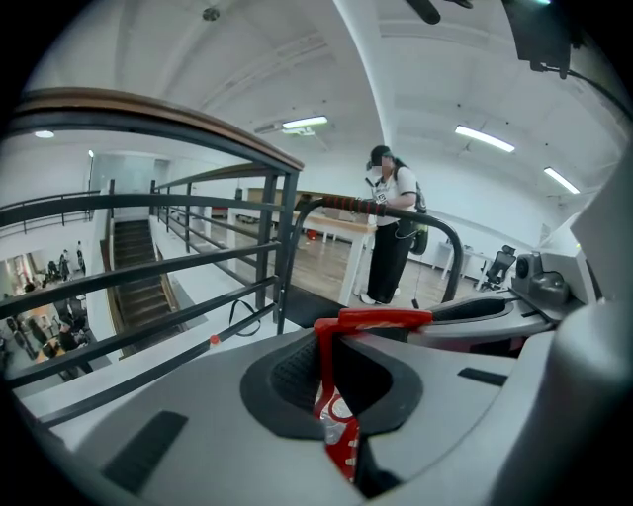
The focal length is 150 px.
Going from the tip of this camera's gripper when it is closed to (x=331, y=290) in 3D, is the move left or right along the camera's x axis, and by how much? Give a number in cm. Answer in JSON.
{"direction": "right", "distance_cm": 10.3}

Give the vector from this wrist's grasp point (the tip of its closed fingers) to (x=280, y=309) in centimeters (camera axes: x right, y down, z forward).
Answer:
(-15.8, 16.0, 40.2)

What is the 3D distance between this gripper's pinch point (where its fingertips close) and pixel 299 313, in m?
0.412

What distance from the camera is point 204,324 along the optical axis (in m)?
0.662

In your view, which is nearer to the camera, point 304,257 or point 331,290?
point 331,290

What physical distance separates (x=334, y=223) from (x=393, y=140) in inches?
139.71

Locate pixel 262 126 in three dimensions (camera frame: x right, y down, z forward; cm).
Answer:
(-179.5, -382.5, 357.1)

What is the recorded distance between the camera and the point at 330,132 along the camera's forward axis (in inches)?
136.87

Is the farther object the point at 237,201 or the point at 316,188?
the point at 316,188

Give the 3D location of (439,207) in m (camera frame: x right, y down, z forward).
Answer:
(2.948, -1.111, 3.082)

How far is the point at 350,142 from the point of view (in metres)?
3.725

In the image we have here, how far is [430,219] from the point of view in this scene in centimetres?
35.0

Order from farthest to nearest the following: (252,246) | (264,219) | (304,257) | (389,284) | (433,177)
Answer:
1. (433,177)
2. (304,257)
3. (389,284)
4. (264,219)
5. (252,246)

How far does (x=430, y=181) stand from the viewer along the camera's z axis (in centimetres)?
305.0

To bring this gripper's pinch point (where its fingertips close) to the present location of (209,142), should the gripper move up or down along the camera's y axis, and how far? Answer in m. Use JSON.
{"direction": "up", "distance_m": 0.359}

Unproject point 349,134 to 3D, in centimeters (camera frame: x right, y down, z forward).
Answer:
(75.6, -315.6, 339.8)

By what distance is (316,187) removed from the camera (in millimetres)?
4482

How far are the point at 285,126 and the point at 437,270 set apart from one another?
17.471 feet

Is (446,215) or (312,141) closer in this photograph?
(446,215)

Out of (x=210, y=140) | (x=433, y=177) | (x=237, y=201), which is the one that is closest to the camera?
(x=210, y=140)

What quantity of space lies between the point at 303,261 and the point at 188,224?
63.56 inches

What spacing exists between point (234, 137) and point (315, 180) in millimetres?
4513

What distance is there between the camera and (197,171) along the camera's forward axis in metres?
3.827

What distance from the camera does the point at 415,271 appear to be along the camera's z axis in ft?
9.382

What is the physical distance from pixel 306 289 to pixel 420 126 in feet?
14.016

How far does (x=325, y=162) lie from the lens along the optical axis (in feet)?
13.726

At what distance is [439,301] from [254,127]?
6.235 meters
